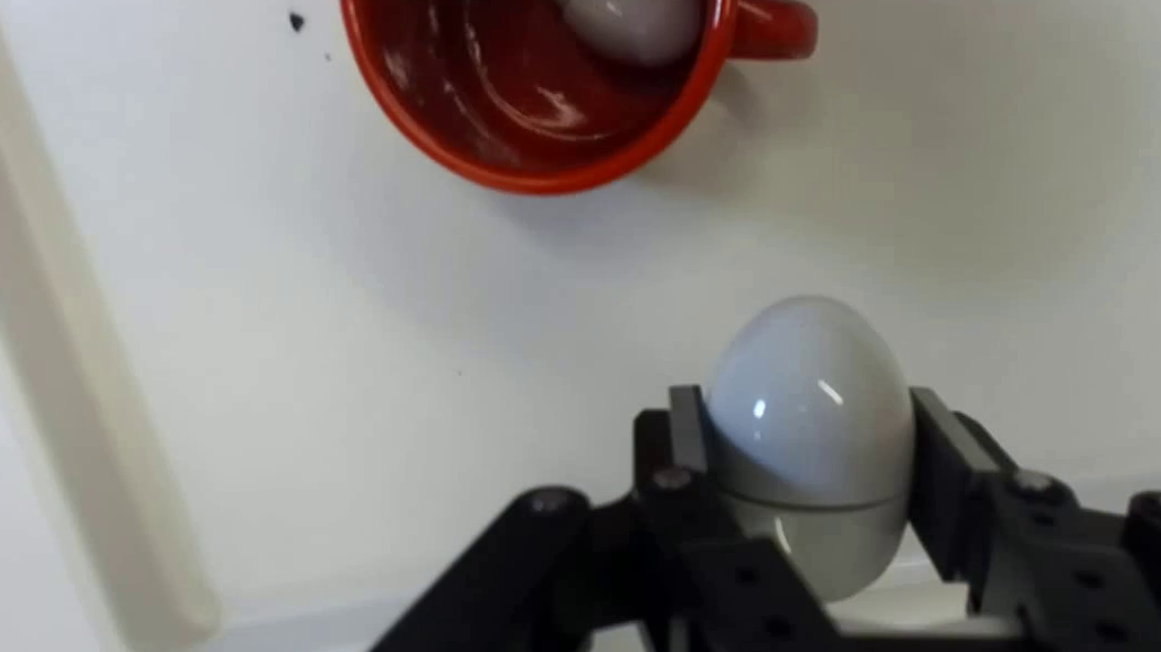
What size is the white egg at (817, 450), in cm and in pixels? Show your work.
Physical span ≈ 5.9 cm
Edges: (789, 299), (844, 596)
Apparent span = sqrt((844 - 789)^2 + (596 - 299)^2) = 302 px
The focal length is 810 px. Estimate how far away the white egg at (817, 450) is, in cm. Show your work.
Depth = focal length * physical span / apparent span = 810 * 5.9 / 302 = 15.8 cm
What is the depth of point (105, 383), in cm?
30.7
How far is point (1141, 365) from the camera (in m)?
0.273
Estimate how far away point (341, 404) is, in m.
0.301
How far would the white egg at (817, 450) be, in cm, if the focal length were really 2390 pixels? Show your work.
Depth = focal length * physical span / apparent span = 2390 * 5.9 / 302 = 46.7 cm
